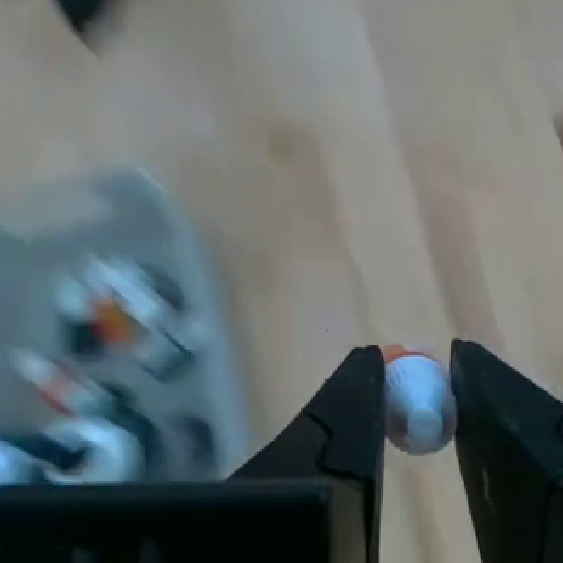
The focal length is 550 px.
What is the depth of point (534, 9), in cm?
34.7
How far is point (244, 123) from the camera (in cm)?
35.0
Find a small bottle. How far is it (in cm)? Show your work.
Position in the image: (419, 409)
Endpoints: (415, 348), (423, 453)
Size in pixels = sqrt((423 - 415)**2 + (453 - 348)**2) = 105 px
Actual size ~ 1.8 cm
Depth = focal length * actual size / size in pixels = 550 * 1.8 / 105 = 9.4 cm
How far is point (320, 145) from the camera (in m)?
0.340
